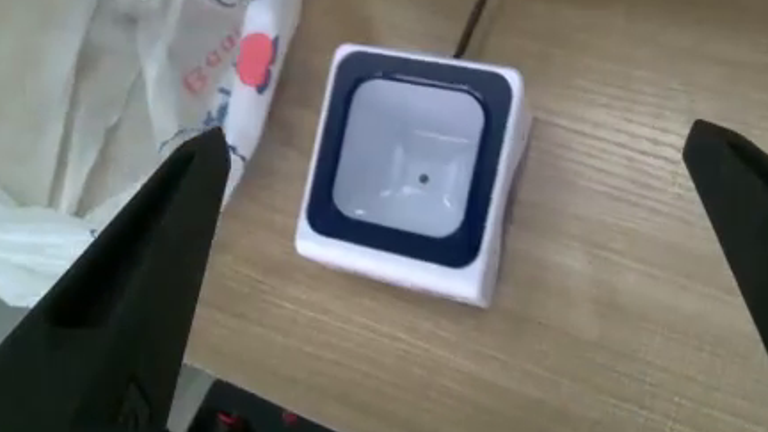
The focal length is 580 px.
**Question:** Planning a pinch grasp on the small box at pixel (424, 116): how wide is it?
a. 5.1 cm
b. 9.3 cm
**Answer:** b

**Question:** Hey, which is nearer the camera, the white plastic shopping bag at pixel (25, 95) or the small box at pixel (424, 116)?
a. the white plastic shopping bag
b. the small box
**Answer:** b

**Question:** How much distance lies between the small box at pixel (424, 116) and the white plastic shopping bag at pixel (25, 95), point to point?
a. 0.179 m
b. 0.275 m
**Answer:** b

